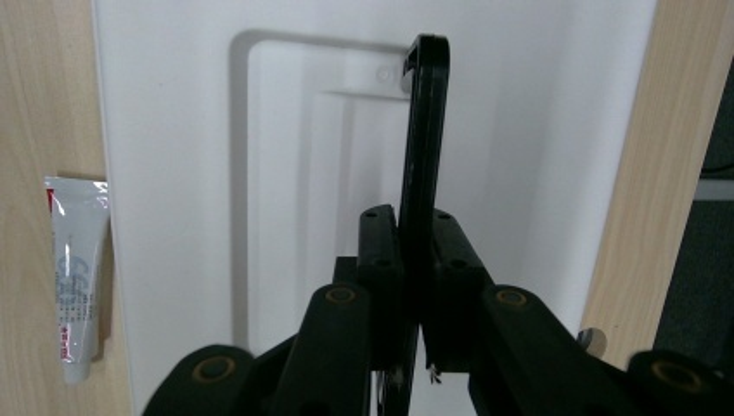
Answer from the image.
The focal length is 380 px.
Is pixel (707, 295) located more distant from the camera compared to pixel (639, 103)?
yep

Depth ordering question: pixel (75, 394) in front of pixel (653, 238) relative to the camera?
yep

Of pixel (651, 58) and pixel (64, 143), which is a longer way from the camera?
pixel (651, 58)

Find the depth of pixel (71, 382).
25.9 centimetres

Straight-line distance, pixel (75, 394) to pixel (64, 143)?
17.8 centimetres

Estimate the true distance between pixel (639, 103) and pixel (71, 382).
48.0 centimetres

